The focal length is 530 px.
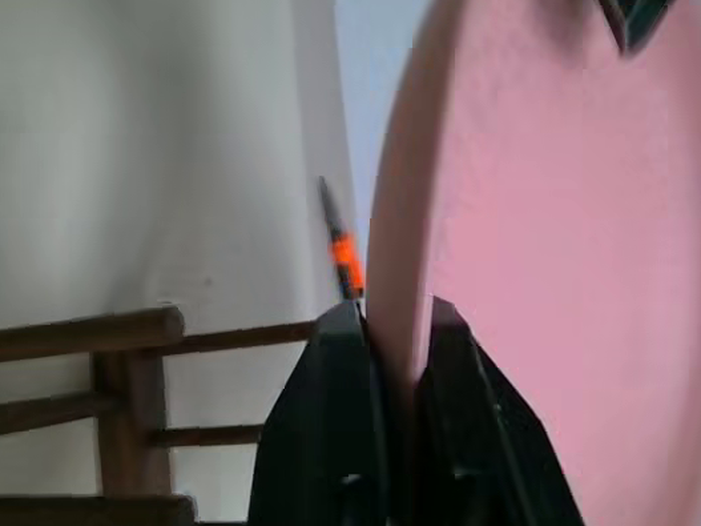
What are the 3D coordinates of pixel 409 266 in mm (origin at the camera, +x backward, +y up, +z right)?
(-70, -1, 8)

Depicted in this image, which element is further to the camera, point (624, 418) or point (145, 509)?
point (624, 418)

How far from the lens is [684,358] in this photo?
209 millimetres

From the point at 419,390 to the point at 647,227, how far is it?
6.08 inches

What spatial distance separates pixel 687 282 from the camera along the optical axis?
0.205 metres

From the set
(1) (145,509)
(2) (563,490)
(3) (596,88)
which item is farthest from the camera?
(3) (596,88)

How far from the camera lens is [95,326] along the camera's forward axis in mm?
123

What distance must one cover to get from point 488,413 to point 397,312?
1.7 centimetres

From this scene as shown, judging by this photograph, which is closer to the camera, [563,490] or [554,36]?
[563,490]

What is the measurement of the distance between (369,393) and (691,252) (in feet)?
0.613

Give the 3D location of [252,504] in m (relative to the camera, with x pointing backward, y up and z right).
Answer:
(-0.058, -0.027, -0.011)

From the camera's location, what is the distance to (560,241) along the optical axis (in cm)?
15.3

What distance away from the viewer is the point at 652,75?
0.169 meters

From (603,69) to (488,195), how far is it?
0.205 ft

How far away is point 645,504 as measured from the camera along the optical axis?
18.4 centimetres

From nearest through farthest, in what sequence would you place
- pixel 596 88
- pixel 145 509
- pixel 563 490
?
pixel 563 490 → pixel 145 509 → pixel 596 88

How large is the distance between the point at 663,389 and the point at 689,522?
0.051 meters

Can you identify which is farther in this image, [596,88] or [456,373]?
[596,88]

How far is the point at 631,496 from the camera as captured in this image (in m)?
0.179

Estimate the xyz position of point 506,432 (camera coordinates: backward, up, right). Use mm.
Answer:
(-63, -20, 19)

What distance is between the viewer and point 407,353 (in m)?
0.069

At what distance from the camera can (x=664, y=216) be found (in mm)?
191
